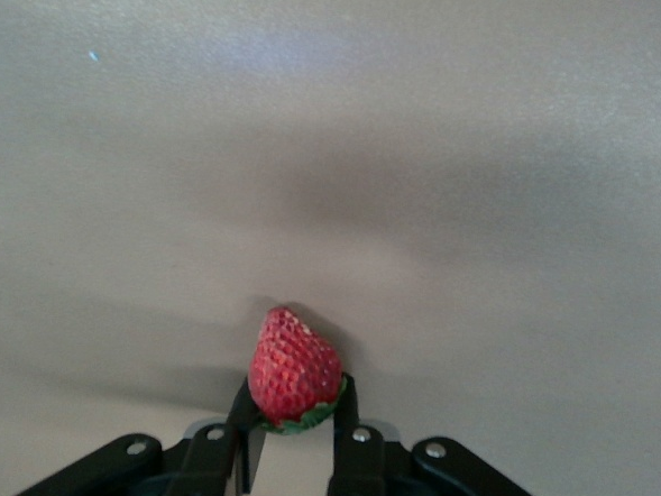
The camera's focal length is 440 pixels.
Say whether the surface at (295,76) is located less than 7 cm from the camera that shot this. No
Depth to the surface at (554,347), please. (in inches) Roughly 6.0 in
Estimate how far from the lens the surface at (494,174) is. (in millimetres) Roughly 133 mm
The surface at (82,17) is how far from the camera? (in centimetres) Roughly 11.9 cm
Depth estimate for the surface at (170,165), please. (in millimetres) Roughly 132 mm
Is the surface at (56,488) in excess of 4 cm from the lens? Yes
